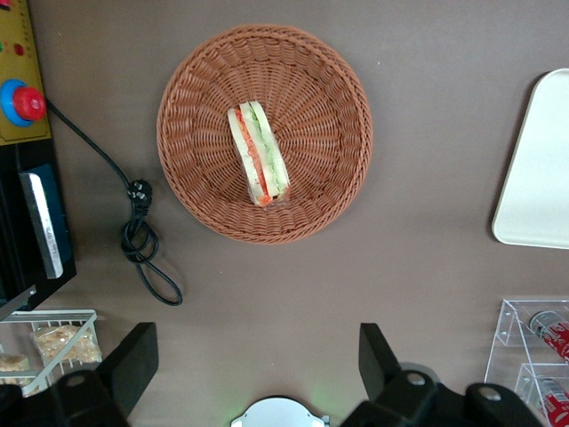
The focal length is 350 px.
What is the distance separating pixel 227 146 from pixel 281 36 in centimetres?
16.8

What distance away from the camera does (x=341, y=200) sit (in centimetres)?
48.9

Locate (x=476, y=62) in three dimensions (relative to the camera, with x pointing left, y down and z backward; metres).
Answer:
(-0.267, -0.219, -0.483)

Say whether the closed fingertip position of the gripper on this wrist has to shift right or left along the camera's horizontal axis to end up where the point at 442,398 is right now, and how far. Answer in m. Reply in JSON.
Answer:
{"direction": "right", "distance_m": 0.058}

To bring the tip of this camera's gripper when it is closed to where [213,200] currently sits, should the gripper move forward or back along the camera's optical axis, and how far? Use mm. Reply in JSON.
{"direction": "forward", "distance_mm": 363}

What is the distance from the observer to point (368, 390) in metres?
0.131

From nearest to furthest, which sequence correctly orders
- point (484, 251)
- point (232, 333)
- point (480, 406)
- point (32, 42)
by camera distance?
point (480, 406), point (32, 42), point (484, 251), point (232, 333)

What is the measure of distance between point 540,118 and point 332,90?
31.2 centimetres

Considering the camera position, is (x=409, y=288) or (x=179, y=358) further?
(x=179, y=358)

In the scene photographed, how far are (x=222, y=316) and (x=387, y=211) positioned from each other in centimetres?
34.2

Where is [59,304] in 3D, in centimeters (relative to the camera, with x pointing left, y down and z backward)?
(40.8, 15.5, -61.4)

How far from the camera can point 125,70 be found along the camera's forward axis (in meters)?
0.491

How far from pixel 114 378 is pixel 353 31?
49.7 centimetres

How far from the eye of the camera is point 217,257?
1.920 feet

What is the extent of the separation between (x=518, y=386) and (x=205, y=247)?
1.877 feet

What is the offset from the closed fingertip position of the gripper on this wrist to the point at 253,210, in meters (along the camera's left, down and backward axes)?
(0.040, -0.065, -0.377)

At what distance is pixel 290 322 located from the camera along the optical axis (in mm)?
626

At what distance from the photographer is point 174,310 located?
0.620 m

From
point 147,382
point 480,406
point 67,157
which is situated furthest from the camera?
point 67,157

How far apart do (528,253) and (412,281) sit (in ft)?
0.648

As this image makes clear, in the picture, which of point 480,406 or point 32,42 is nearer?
point 480,406

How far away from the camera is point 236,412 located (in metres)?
0.697

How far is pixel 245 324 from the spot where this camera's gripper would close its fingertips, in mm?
490

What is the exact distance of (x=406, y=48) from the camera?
0.478 meters

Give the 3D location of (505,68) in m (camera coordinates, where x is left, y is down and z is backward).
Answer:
(-0.309, -0.213, -0.485)

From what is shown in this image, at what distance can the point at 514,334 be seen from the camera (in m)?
0.625
